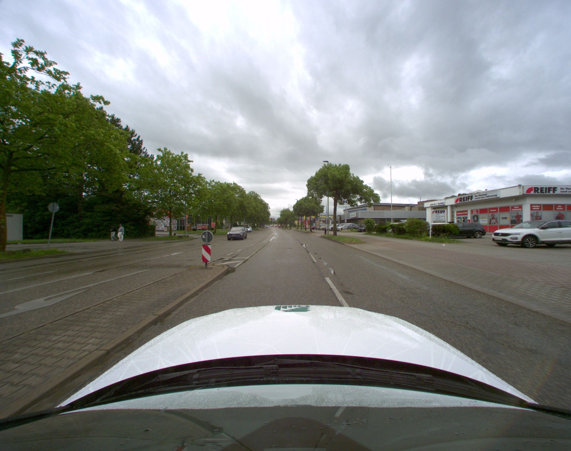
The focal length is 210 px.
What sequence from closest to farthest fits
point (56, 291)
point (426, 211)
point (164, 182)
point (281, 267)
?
point (56, 291) → point (281, 267) → point (164, 182) → point (426, 211)

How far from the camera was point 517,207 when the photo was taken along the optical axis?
21.3 m

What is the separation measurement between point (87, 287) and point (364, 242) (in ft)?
52.4

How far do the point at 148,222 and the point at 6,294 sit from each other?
28.2m

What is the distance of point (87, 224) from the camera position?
2540 cm

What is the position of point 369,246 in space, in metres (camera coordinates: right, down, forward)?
(5.54, 1.51, 14.78)

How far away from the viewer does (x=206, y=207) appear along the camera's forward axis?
38.7m

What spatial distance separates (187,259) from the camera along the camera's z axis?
427 inches

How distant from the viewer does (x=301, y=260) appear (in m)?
9.61

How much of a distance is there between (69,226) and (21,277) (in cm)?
2502

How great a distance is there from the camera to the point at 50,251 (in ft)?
42.3

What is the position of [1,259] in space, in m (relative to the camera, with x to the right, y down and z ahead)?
(-14.09, 1.71, 10.46)

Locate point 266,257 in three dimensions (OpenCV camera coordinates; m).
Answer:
(-1.22, 1.69, 11.05)

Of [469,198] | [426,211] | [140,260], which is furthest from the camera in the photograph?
[426,211]

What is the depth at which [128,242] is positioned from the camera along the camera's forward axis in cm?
2210

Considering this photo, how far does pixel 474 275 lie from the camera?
614 cm

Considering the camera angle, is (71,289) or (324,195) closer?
(71,289)

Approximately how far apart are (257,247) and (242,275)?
9.45 m

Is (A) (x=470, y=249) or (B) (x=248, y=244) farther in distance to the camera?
(B) (x=248, y=244)

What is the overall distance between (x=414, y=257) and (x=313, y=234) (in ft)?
89.6

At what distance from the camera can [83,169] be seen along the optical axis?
12.9m

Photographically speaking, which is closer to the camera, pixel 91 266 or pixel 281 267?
pixel 281 267

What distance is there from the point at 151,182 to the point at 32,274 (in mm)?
18461
